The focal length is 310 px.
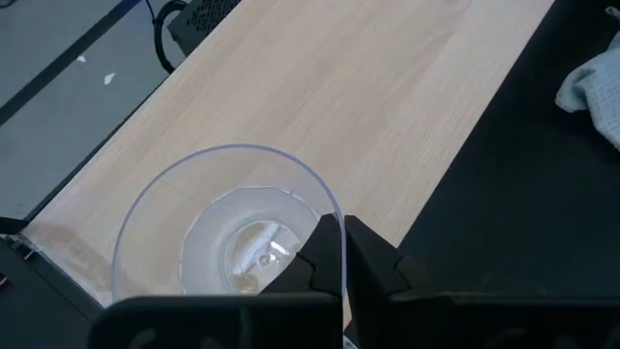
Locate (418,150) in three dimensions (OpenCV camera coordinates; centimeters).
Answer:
(7.2, -1.8, 21.1)

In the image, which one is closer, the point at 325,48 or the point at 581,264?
the point at 325,48

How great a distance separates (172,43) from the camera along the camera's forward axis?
1189mm

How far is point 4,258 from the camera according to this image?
15.9 centimetres

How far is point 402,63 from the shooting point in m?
0.23

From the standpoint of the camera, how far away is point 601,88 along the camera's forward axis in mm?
338

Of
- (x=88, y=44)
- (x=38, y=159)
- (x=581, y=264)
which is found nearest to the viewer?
(x=581, y=264)

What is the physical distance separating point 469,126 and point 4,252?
28.2 cm

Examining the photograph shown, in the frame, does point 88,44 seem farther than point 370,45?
Yes

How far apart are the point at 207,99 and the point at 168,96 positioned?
0.03 m

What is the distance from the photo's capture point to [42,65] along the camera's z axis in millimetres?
1357

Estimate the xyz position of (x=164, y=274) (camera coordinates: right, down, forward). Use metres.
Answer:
(-0.088, 0.057, 0.184)

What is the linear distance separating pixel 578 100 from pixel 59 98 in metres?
1.70

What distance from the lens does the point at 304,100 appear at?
0.730 ft

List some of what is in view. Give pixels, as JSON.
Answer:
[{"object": "small clear glass cup", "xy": [229, 237]}]

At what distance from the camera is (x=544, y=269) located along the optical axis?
0.33 meters

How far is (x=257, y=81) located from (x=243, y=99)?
17mm

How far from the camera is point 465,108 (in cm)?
21.9
